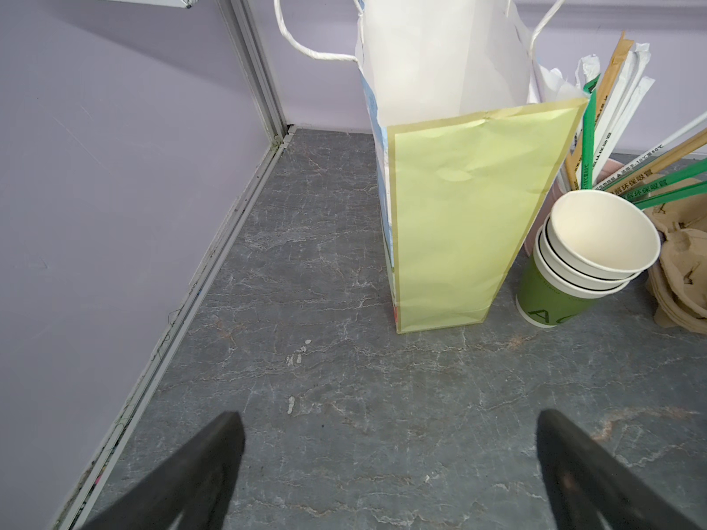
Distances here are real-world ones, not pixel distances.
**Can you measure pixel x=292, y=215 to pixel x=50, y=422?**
353 mm.

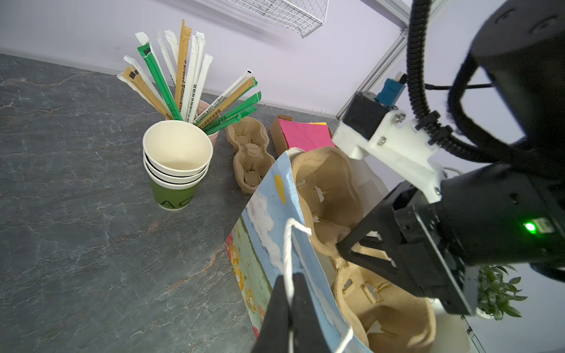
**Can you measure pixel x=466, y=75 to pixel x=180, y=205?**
394 mm.

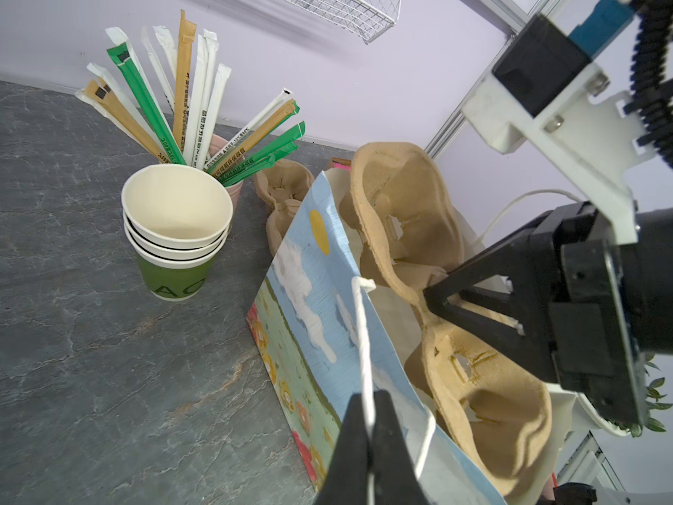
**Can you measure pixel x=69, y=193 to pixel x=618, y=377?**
537 mm.

